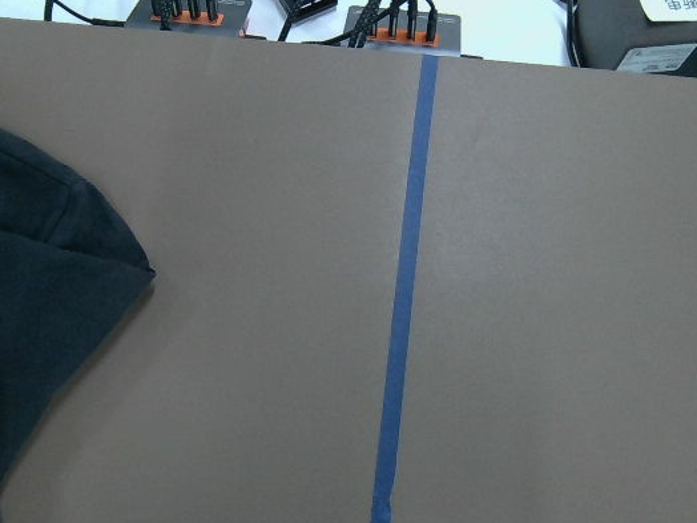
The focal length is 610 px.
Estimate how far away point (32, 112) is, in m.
0.39
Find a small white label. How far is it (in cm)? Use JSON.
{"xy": [669, 56], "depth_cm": 44.9}
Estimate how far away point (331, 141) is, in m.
0.37
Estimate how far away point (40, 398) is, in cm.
32.1
